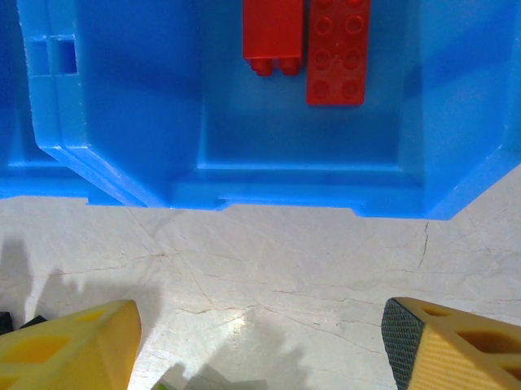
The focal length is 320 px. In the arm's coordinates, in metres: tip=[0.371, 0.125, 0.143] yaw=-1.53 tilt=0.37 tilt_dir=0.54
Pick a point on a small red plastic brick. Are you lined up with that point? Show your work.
Small red plastic brick: at (339, 22)
Going straight down, the gripper lands at: (295, 221)
Offset right in the picture ≈ 0.026 m
Offset up in the picture ≈ 0.116 m
Picture right, in the arm's axes = (cos(yaw), sin(yaw)) = (cos(-1.53), sin(-1.53)) = (0.041, -0.999)
Picture up, in the arm's axes = (-sin(yaw), cos(yaw)) = (0.999, 0.041)
Move = offset right · picture right + offset up · picture up = 0.026 · (0.041, -0.999) + 0.116 · (0.999, 0.041) = (0.117, -0.021) m
Goal = tip + move = (0.371, 0.125) + (0.117, -0.021) = (0.488, 0.104) m
Distance to move = √(0.117² + (-0.021)²) = 0.119 m
Lined up (within 0.02 m)? 0.119 ≥ 0.02, so no
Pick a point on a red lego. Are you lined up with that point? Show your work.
Red lego: at (272, 22)
Going straight down, the gripper lands at: (295, 221)
Offset right in the picture ≈ -0.009 m
Offset up in the picture ≈ 0.114 m
Picture right, in the arm's axes = (cos(yaw), sin(yaw)) = (cos(-1.53), sin(-1.53)) = (0.041, -0.999)
Picture up, in the arm's axes = (-sin(yaw), cos(yaw)) = (0.999, 0.041)
Move = offset right · picture right + offset up · picture up = -0.009 · (0.041, -0.999) + 0.114 · (0.999, 0.041) = (0.114, 0.014) m
Goal = tip + move = (0.371, 0.125) + (0.114, 0.014) = (0.485, 0.139) m
Distance to move = √(0.114² + 0.014²) = 0.115 m
Lined up (within 0.02 m)? 0.115 ≥ 0.02, so no
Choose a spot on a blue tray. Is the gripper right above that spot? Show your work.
Blue tray: at (149, 103)
Going straight down, the gripper lands at: (295, 221)
Offset right in the picture ≈ -0.063 m
Offset up in the picture ≈ 0.072 m
Picture right, in the arm's axes = (cos(yaw), sin(yaw)) = (cos(-1.53), sin(-1.53)) = (0.041, -0.999)
Picture up, in the arm's axes = (-sin(yaw), cos(yaw)) = (0.999, 0.041)
Move = offset right · picture right + offset up · picture up = -0.063 · (0.041, -0.999) + 0.072 · (0.999, 0.041) = (0.069, 0.066) m
Goal = tip + move = (0.371, 0.125) + (0.069, 0.066) = (0.440, 0.191) m
Distance to move = √(0.069² + 0.066²) = 0.095 m
Lined up (within 0.02 m)? 0.095 ≥ 0.02, so no
